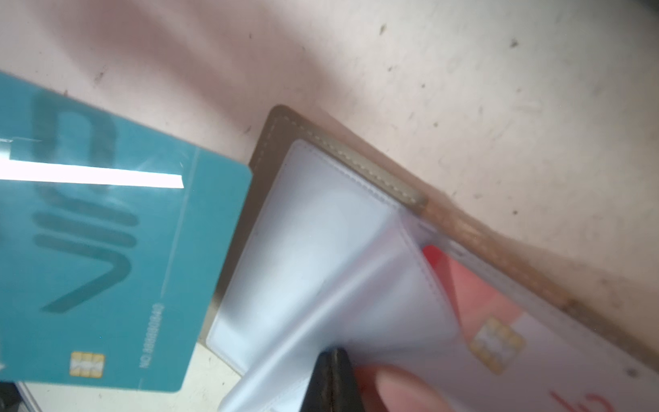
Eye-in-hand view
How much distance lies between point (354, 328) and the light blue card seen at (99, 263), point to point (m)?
about 0.075 m

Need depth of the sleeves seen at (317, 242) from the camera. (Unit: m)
about 0.096 m

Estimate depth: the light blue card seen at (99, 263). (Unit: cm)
about 7.2 cm

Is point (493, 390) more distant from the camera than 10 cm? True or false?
false

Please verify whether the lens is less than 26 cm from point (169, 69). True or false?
true

